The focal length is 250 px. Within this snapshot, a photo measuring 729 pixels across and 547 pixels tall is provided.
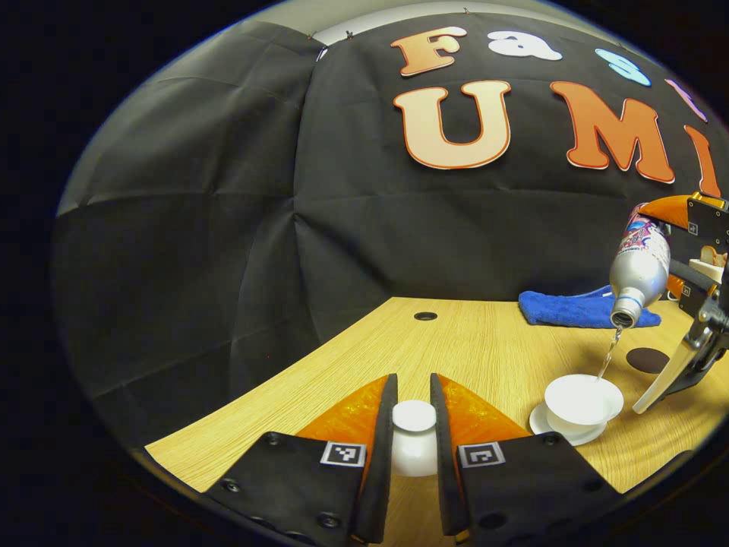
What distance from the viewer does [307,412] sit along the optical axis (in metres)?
0.226

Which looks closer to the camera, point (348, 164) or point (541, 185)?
point (541, 185)

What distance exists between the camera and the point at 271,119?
52.3 cm

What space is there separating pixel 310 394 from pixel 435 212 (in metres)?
0.515

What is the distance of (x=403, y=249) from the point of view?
2.061 feet

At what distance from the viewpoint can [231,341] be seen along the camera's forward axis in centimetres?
48.4

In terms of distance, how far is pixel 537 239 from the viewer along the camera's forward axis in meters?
0.463

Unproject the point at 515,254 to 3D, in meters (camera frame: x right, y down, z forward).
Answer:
(0.361, -0.053, 0.502)

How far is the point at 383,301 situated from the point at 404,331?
244mm

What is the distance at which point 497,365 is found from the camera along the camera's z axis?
0.971 feet

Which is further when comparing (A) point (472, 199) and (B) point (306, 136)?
(B) point (306, 136)

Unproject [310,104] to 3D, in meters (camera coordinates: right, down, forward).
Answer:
(-0.210, -0.609, 0.591)

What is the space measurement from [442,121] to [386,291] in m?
0.557

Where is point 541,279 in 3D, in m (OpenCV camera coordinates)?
(0.433, 0.015, 0.486)

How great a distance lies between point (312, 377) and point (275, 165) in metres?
0.590

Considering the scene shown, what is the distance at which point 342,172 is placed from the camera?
0.625m

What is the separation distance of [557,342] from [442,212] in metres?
0.423

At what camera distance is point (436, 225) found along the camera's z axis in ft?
1.877

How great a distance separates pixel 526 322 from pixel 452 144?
20.03 inches

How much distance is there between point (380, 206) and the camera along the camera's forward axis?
616 millimetres

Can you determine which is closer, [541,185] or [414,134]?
[541,185]

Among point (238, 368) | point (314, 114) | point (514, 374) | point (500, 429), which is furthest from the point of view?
point (314, 114)

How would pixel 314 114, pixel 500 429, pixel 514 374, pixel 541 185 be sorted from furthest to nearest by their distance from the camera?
pixel 314 114 > pixel 541 185 > pixel 514 374 > pixel 500 429
